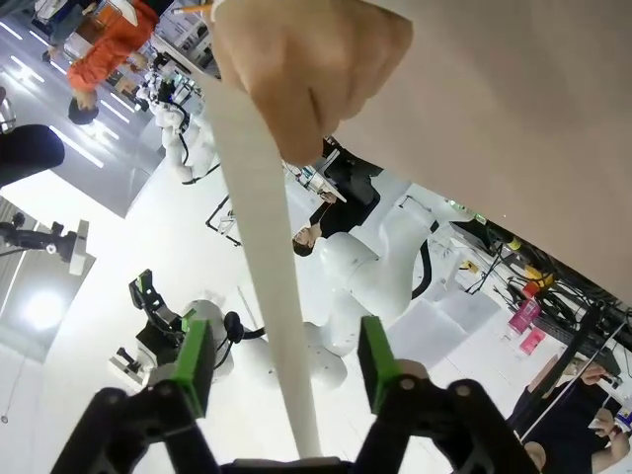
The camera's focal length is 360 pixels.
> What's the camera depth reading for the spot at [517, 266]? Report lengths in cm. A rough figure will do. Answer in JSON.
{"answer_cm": 89}
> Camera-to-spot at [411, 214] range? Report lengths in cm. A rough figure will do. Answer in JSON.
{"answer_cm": 76}
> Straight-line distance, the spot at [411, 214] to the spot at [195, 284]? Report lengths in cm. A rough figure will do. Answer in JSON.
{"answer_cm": 296}
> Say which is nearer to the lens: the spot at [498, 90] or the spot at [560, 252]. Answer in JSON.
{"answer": "spot at [498, 90]"}
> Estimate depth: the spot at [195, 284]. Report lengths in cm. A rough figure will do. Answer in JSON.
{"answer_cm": 334}
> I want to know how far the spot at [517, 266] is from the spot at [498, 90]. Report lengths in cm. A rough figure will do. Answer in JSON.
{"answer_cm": 81}
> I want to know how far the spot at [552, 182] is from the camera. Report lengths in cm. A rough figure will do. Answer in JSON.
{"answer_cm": 27}
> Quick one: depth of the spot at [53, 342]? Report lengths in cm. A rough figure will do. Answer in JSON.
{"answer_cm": 358}
